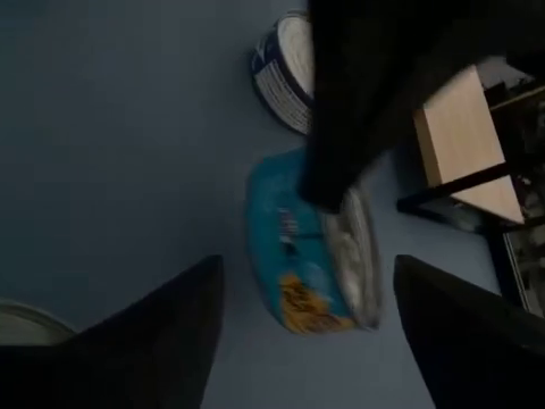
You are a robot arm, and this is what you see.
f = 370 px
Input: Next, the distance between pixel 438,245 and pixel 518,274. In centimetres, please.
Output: 15.0 cm
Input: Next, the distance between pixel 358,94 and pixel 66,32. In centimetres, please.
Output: 15.3 cm
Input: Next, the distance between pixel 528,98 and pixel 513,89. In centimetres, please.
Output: 10.6 cm
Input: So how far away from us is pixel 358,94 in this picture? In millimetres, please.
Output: 104 mm
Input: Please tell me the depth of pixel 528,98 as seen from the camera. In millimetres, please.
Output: 2170 mm
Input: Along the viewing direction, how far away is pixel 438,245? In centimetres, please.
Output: 36.0 cm
